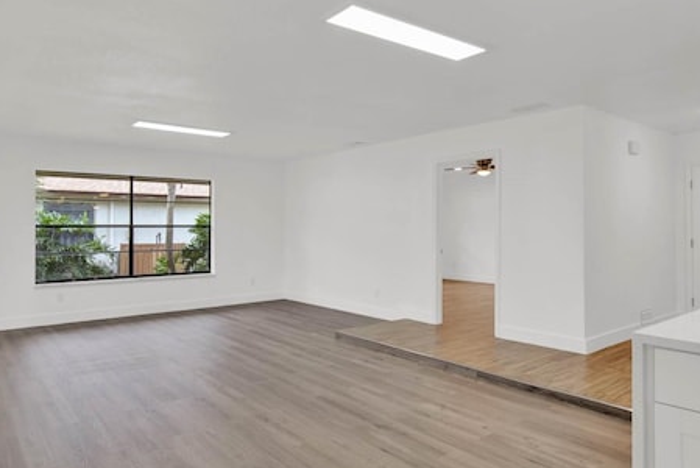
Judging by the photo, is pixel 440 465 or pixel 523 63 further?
pixel 523 63

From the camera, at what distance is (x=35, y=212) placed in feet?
19.7

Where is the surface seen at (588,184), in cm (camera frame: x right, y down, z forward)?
(224, -47, 490)

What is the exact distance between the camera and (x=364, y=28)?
112 inches

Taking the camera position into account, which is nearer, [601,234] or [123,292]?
[601,234]

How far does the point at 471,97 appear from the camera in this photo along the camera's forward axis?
14.6 ft

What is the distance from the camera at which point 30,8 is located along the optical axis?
2.42 m

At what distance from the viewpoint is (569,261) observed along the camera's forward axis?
4.93 meters

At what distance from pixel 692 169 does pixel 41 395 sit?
730cm

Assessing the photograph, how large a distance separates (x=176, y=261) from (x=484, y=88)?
17.5 ft

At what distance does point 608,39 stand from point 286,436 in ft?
10.3

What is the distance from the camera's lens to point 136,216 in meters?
6.99

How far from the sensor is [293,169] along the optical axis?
27.6 feet

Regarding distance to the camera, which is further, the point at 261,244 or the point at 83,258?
the point at 261,244

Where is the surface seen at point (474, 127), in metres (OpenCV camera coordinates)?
(1.40, -1.22, 5.72)

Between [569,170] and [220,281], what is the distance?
5285 mm

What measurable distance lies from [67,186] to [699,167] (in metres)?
8.02

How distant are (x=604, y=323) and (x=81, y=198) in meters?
6.53

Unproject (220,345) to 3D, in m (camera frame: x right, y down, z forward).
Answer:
(-1.43, 1.22, 5.33)

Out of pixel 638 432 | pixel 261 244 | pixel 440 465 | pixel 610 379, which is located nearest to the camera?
pixel 638 432

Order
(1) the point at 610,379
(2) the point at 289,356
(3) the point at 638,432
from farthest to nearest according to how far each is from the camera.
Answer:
(2) the point at 289,356 → (1) the point at 610,379 → (3) the point at 638,432

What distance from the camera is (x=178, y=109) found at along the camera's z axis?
15.3ft

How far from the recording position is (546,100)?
461 centimetres
